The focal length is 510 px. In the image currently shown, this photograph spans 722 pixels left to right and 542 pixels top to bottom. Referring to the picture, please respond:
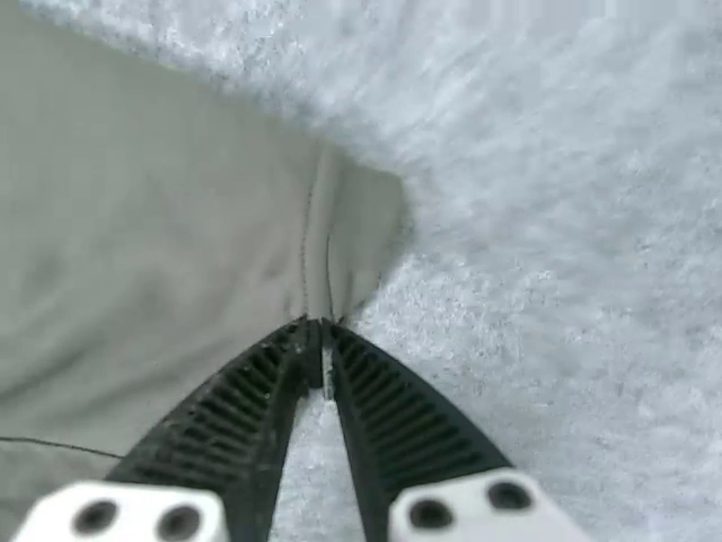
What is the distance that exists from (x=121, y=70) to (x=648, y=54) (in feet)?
0.493

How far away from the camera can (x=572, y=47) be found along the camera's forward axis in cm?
14.7

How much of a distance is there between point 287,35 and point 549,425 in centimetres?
16.2

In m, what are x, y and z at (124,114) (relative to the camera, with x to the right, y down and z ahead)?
(-0.065, -0.042, 0.146)

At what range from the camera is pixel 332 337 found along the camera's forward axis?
12.5 centimetres

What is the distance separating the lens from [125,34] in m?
0.142

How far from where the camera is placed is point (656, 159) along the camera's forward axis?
0.526 feet

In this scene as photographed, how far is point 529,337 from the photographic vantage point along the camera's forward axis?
7.09 inches

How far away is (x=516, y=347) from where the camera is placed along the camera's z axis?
7.14 inches

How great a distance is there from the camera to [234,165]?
0.151 meters

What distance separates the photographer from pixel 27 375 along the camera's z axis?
167mm

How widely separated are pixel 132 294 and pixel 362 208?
76 mm

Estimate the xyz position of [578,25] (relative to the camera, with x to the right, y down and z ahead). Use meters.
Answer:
(0.063, -0.067, 0.145)

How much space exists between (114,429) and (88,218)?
2.96 inches

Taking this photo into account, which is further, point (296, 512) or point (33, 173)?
point (296, 512)

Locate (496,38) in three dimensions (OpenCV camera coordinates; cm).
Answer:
(4.0, -6.3, 14.5)

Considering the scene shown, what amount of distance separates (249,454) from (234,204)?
0.281 feet

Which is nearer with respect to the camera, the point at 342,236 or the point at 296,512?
the point at 342,236

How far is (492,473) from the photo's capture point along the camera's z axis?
0.080m

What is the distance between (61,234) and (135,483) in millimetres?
103
